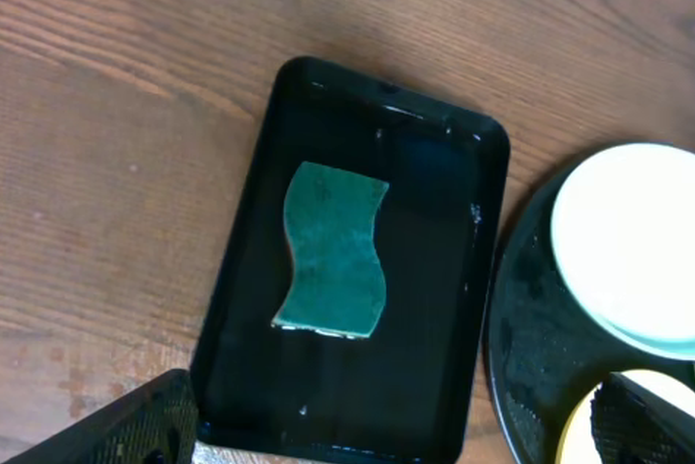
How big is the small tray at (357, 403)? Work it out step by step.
Physical size ≈ 28.1 cm
Opposite edges: (317, 458), (381, 82)
Apparent size = √((381 − 317)² + (458 − 82)²) = 381 px
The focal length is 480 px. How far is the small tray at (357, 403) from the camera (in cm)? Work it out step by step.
Depth = focal length × physical size / apparent size = 480 × 28.1 / 381 = 35.4 cm
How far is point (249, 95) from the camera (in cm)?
37.3
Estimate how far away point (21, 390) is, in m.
0.297
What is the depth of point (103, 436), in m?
0.066
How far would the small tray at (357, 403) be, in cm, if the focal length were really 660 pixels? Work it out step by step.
Depth = focal length × physical size / apparent size = 660 × 28.1 / 381 = 48.7 cm
